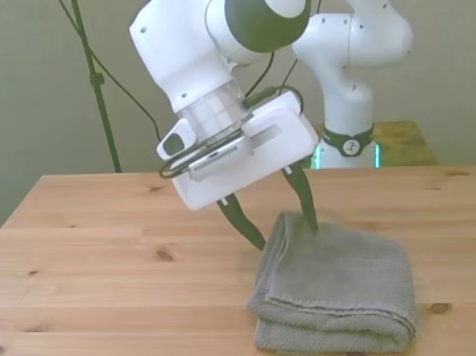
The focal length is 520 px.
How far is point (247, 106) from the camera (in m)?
0.652
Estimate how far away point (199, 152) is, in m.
0.666
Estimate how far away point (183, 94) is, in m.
0.624
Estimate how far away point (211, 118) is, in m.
0.627
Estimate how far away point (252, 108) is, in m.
0.653
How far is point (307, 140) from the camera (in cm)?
63.9
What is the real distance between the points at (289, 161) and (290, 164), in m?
0.007
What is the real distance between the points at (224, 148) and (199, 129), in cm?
4.6
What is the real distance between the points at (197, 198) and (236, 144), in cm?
9.7
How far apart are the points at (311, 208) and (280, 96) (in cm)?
15.2
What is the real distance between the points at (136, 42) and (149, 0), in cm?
5.0
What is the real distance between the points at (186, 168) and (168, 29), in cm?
17.7
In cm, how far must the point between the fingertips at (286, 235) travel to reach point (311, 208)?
5.6
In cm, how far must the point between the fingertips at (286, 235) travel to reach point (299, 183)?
8.4
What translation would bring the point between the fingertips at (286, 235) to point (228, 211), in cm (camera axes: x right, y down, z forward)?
-7.9, -3.3, -0.8
